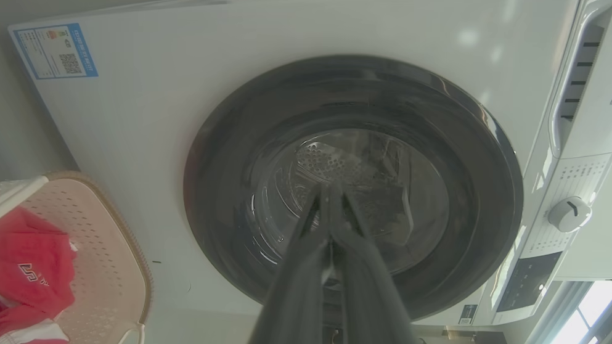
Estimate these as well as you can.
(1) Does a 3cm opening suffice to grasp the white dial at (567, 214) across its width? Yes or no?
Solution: no
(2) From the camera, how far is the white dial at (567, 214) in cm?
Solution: 44.0
